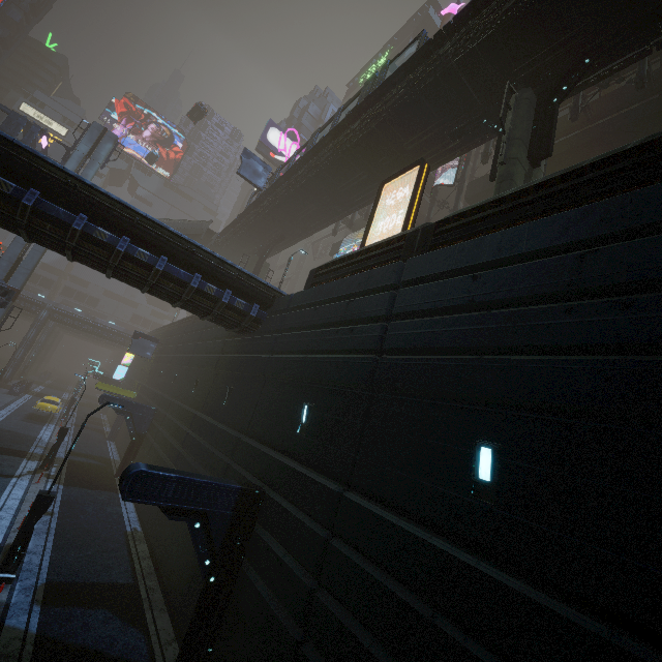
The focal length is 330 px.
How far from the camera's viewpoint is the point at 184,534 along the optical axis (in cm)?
1273

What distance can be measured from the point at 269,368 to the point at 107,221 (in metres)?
7.62

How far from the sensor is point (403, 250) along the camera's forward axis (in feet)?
32.4

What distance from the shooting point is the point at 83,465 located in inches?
886

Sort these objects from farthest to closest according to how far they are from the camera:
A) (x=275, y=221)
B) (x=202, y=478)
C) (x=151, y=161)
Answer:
(x=151, y=161) → (x=275, y=221) → (x=202, y=478)

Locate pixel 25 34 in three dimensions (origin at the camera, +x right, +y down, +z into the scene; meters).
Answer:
(-73.30, -71.07, 79.38)

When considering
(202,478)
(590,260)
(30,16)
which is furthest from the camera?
(30,16)

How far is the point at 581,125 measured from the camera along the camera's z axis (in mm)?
20672

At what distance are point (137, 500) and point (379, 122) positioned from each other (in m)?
19.7

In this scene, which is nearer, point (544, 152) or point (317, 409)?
point (317, 409)

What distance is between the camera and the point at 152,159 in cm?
6091

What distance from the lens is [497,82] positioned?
14508 mm

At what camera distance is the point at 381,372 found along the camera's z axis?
7.84 m

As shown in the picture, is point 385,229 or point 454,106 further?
point 385,229

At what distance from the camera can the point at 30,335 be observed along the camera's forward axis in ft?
162

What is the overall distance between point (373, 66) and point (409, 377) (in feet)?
275

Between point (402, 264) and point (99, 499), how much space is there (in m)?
20.3

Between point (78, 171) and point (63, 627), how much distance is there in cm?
3460

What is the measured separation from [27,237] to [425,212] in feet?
98.1

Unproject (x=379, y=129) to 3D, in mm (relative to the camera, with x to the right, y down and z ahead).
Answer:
(2675, -11188, 18406)

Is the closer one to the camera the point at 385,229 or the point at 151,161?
the point at 385,229

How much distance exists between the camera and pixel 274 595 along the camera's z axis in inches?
296

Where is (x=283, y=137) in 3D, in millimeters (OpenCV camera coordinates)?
(-8122, -33472, 57125)
